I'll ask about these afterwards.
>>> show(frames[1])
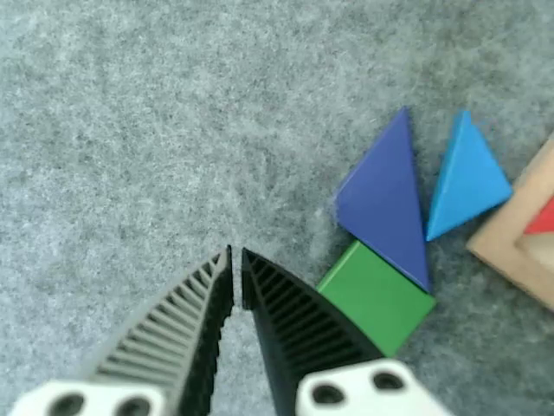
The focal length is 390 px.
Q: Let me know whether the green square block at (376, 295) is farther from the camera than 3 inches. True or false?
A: true
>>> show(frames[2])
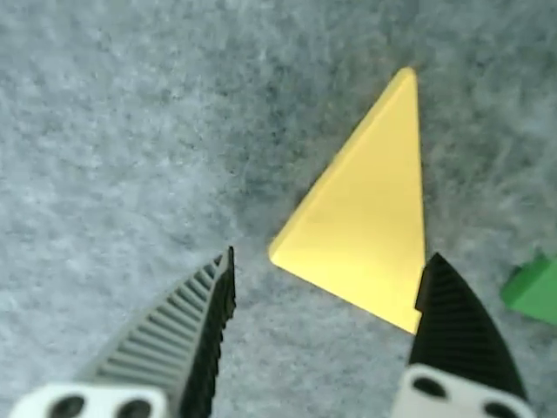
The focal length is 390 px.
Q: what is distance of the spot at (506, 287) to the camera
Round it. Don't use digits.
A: six inches
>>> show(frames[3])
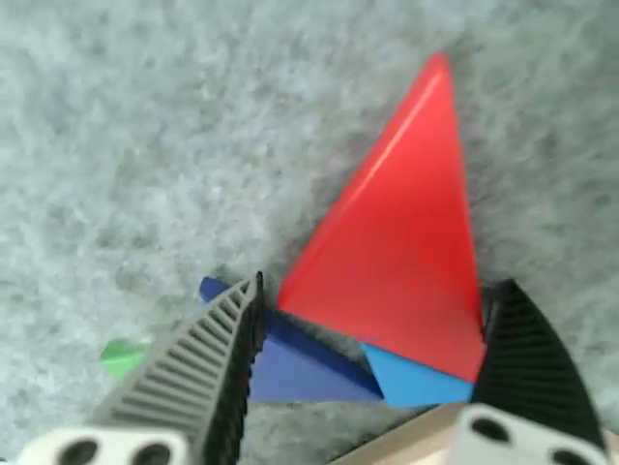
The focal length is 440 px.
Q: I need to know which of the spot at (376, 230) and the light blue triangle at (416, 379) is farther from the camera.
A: the light blue triangle at (416, 379)
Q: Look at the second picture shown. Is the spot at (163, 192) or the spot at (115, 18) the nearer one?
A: the spot at (115, 18)
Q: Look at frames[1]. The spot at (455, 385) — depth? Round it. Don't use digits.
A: six inches
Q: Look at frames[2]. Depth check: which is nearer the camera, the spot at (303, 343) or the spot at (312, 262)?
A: the spot at (312, 262)
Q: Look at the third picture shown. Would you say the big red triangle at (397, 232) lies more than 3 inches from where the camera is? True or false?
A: true
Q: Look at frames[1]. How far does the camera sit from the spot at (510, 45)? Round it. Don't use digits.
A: six inches
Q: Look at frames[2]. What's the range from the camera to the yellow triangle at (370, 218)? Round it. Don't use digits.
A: five inches
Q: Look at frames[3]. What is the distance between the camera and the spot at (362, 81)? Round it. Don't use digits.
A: three inches
